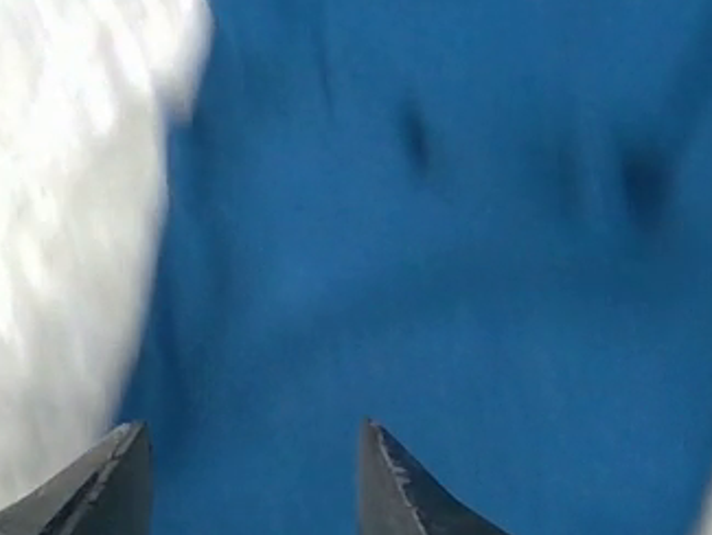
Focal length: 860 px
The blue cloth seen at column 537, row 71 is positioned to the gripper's right.
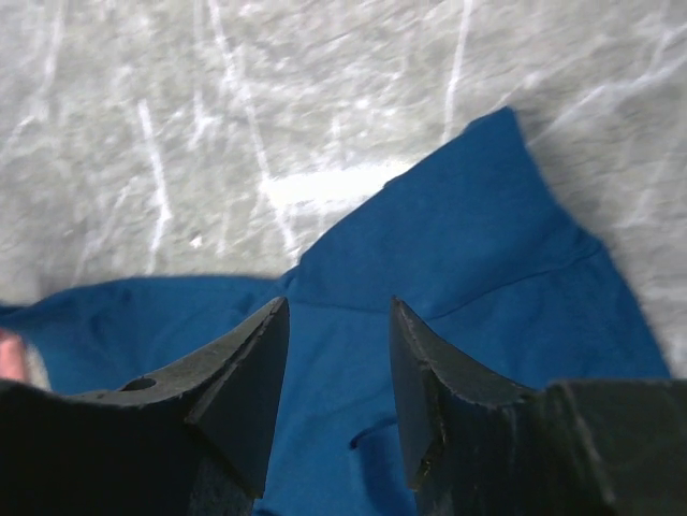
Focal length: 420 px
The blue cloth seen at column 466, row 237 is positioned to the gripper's right.
